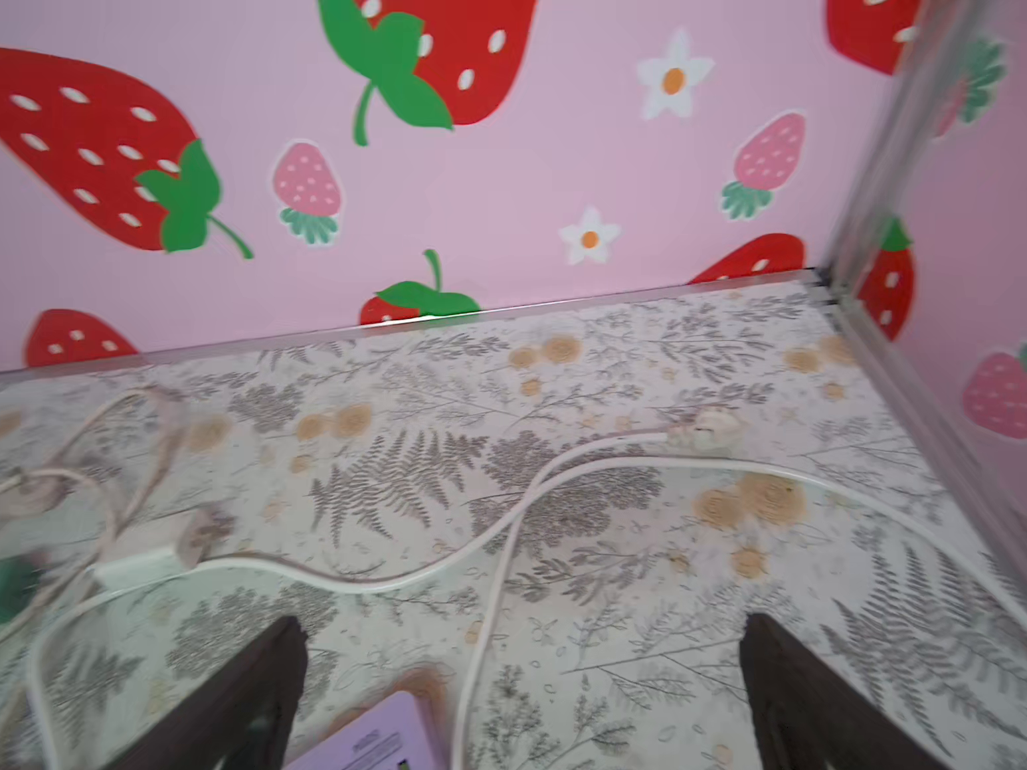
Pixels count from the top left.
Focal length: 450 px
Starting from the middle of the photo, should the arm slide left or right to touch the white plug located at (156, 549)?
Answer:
Left
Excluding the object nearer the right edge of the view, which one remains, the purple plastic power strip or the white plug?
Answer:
The white plug
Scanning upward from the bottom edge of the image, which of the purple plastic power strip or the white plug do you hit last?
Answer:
The white plug
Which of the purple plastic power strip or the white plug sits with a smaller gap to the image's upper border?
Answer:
The white plug
